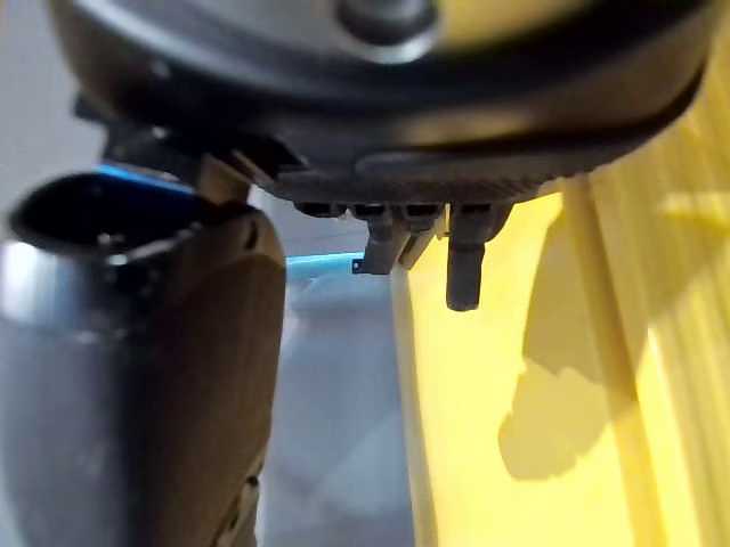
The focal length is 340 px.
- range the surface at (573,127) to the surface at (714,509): 8.3 centimeters
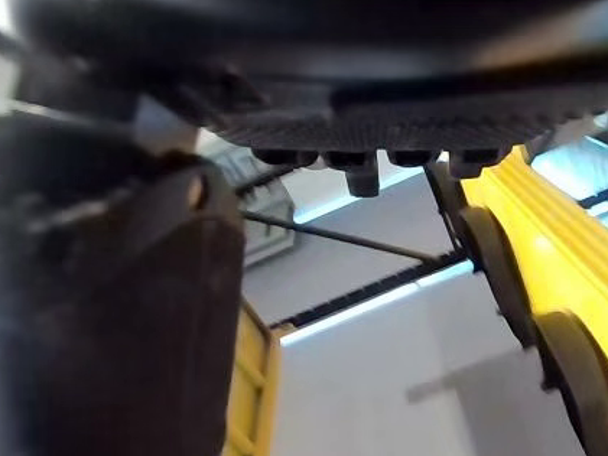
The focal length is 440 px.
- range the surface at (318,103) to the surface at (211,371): 4.2 centimeters
